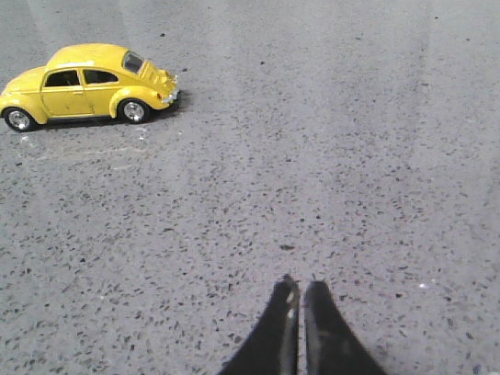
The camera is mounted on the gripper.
Is the yellow beetle still farther away than 5 in along the line the tool tip is pointing?
A) Yes
B) No
A) Yes
how much to move the arm left or right and up or down so it lines up with the yellow beetle
A) 4.8 in right, 1.5 in up
B) 4.8 in right, 1.5 in down
C) 4.8 in left, 1.5 in down
D) 4.8 in left, 1.5 in up
D) 4.8 in left, 1.5 in up
